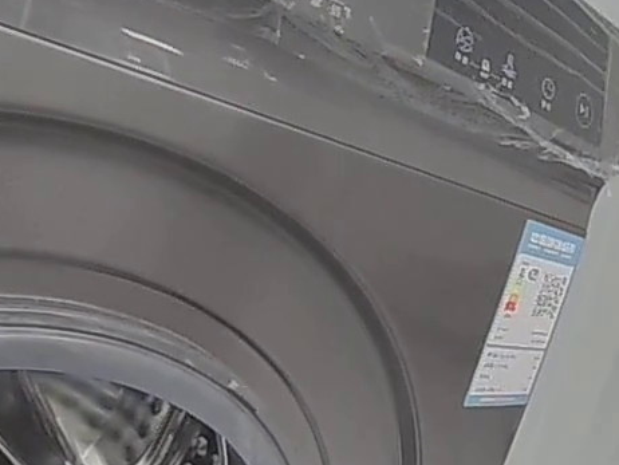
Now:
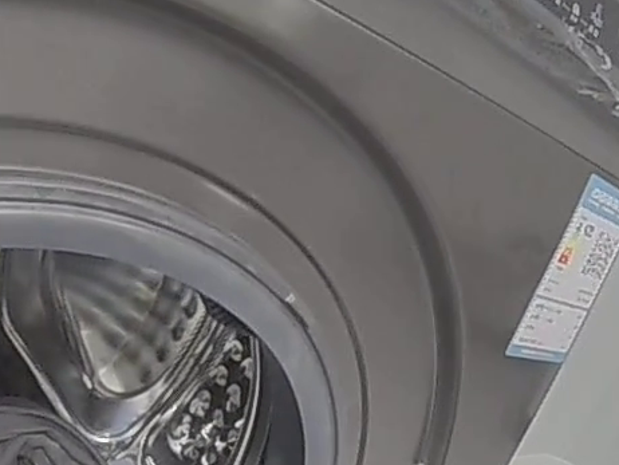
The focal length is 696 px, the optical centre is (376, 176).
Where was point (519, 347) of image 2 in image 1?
[476, 397]
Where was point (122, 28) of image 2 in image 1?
[29, 153]
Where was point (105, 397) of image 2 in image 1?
out of view
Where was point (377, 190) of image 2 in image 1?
[306, 270]
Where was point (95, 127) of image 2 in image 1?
[17, 249]
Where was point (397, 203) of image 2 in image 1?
[328, 279]
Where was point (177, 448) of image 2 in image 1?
out of view
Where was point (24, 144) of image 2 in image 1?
out of view
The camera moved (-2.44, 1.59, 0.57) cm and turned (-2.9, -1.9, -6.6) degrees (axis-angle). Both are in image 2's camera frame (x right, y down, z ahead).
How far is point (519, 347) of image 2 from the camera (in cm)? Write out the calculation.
Same point in image 1: (476, 397)
Lens distortion: too large to triangulate
Depth by eye ≈ 38.6 cm
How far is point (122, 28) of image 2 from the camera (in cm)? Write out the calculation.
Same point in image 1: (29, 153)
Lens distortion: too large to triangulate
Depth by eye ≈ 21.3 cm
